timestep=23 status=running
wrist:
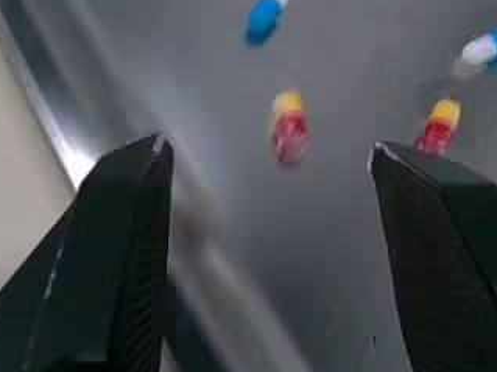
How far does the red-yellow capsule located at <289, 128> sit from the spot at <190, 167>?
In the real scene, the spot at <190, 167> and the red-yellow capsule located at <289, 128> are separated by 2.8 centimetres, point to point.
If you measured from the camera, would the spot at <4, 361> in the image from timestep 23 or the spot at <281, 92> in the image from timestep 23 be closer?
Looking at the spot at <4, 361> in the image from timestep 23 and the spot at <281, 92> in the image from timestep 23, what sits nearer the lens is the spot at <4, 361> in the image from timestep 23.
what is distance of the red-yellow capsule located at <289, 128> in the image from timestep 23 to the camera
The distance from the camera to the red-yellow capsule located at <289, 128> in the image from timestep 23 is 16.2 centimetres.
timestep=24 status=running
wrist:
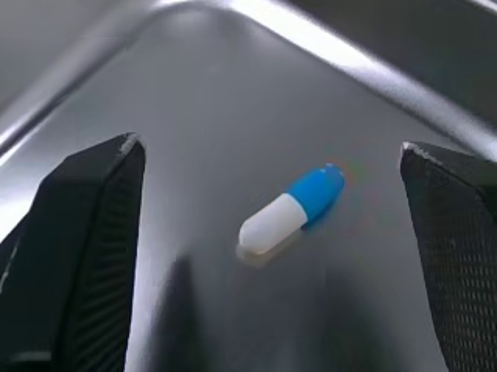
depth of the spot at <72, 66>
The camera depth at the spot at <72, 66> is 14.0 centimetres.
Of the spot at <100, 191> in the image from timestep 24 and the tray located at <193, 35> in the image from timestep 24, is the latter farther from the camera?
yes
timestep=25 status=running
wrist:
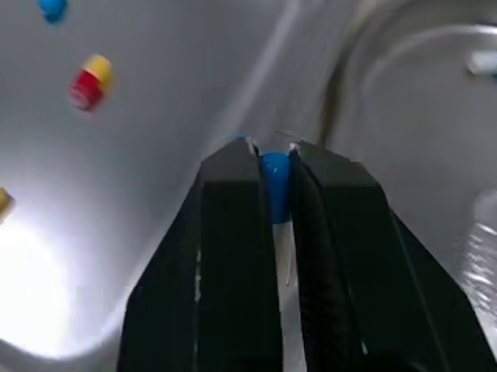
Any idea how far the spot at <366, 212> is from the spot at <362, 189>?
The spot at <362, 189> lies at a distance from the spot at <366, 212> of about 0.5 centimetres.
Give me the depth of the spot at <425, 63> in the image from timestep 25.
From the lens, the spot at <425, 63> in the image from timestep 25 is about 19.9 centimetres away.
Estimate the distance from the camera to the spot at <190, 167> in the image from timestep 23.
Relative to the camera, the spot at <190, 167> in the image from timestep 23 sits at a depth of 15.9 centimetres.
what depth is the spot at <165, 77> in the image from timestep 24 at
Measured from the camera, the spot at <165, 77> in the image from timestep 24 is 14.7 centimetres away.
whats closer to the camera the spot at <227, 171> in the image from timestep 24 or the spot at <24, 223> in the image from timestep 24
Depth-wise, of the spot at <227, 171> in the image from timestep 24 and the spot at <24, 223> in the image from timestep 24, the nearer is the spot at <24, 223> in the image from timestep 24.
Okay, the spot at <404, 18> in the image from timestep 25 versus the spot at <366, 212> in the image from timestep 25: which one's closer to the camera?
Of the two, the spot at <404, 18> in the image from timestep 25 and the spot at <366, 212> in the image from timestep 25, the one nearest the camera is the spot at <366, 212> in the image from timestep 25.
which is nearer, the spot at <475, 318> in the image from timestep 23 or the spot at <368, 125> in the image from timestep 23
Of the spot at <475, 318> in the image from timestep 23 and the spot at <368, 125> in the image from timestep 23, the lower depth value goes to the spot at <475, 318> in the image from timestep 23.
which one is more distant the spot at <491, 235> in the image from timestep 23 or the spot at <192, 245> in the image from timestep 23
Seen from the camera, of the spot at <491, 235> in the image from timestep 23 and the spot at <192, 245> in the image from timestep 23 the further one is the spot at <192, 245> in the image from timestep 23.
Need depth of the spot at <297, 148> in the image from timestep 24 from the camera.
The range from the camera to the spot at <297, 148> in the image from timestep 24 is 13.9 centimetres.
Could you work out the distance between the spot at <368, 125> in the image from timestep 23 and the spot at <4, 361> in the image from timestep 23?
The real-world distance between the spot at <368, 125> in the image from timestep 23 and the spot at <4, 361> in the image from timestep 23 is approximately 13.0 centimetres.
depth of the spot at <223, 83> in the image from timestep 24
From the lens, the spot at <223, 83> in the image from timestep 24 is about 14.7 centimetres away.
